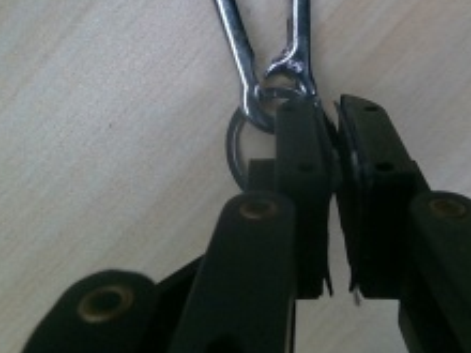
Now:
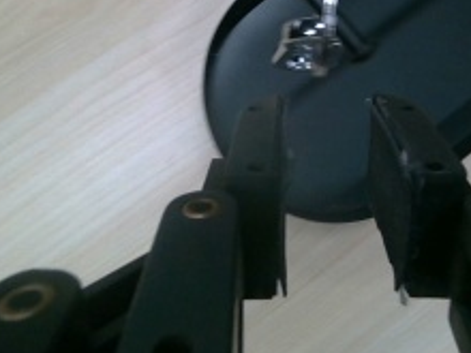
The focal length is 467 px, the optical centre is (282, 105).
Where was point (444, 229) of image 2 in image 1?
on the gripper
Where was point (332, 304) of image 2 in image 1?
[186, 22]
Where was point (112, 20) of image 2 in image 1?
out of view
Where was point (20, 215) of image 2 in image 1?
out of view
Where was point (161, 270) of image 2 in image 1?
on the gripper
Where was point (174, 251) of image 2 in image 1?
on the gripper
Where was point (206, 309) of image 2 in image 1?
on the gripper
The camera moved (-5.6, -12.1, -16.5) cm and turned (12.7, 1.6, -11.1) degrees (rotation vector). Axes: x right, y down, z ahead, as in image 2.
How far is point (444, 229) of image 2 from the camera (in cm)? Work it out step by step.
Match in image 1: it moves with the camera, so can't triangulate
Estimated depth ≈ 7.7 cm
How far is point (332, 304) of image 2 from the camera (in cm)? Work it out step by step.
Match in image 1: (186, 22)
Lens distortion: small
Corrected for the turn = (186, 22) rotated by (-12.7, -1.6, 11.1) degrees = (182, 108)
Parallax in y = 108 - 304 = -196 px
Pixels from centre = 108 - 105 = 3 px
Depth = (focal length * move down - pixels from centre * move ahead) / parallax = (467 * (-12.1) - 3 * (-16.5)) / (-196) = (-5650.7 - (-49.5)) / (-196) = -5601.2 / (-196) = 28.6 cm
